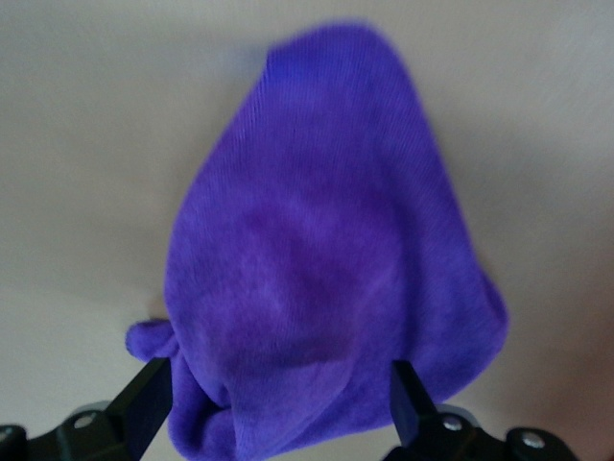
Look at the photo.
Question: the cloth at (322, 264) relative to the jaws, all three axes please
Use mm.
Answer: 16 millimeters to the right, 47 millimeters up, 3 millimeters back

